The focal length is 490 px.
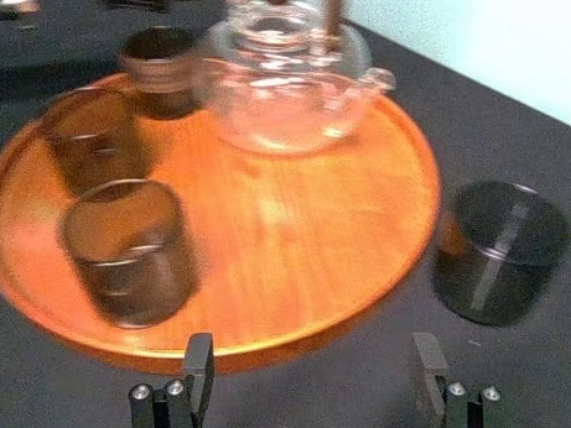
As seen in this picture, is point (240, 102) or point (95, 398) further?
point (240, 102)

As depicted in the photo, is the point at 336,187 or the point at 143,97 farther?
the point at 143,97

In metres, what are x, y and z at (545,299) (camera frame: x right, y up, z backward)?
(0.159, -0.053, -0.294)

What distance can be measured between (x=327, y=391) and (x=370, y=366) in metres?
0.028

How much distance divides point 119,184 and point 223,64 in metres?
0.140

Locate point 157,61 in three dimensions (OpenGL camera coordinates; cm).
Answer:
(-10.3, 12.4, -39.3)

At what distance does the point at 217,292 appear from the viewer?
0.301 meters

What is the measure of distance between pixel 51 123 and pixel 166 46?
5.54 inches

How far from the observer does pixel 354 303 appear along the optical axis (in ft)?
0.896

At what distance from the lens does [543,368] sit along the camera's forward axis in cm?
26.2

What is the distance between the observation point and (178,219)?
26.7 cm

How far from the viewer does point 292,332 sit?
0.261 metres

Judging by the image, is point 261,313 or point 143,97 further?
point 143,97

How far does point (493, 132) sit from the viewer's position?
0.418m

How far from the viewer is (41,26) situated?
0.599 metres

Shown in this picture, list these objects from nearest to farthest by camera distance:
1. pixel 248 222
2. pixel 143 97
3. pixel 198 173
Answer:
pixel 248 222
pixel 198 173
pixel 143 97

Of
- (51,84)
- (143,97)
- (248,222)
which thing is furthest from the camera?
(51,84)

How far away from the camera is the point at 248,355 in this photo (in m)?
0.257

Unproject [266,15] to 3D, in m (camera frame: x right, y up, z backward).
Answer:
(-0.014, 0.149, -0.362)

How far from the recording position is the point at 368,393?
255mm

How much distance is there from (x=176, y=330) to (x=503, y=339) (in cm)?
18.6

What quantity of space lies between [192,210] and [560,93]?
0.346 m

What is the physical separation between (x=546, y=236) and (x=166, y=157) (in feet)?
0.924
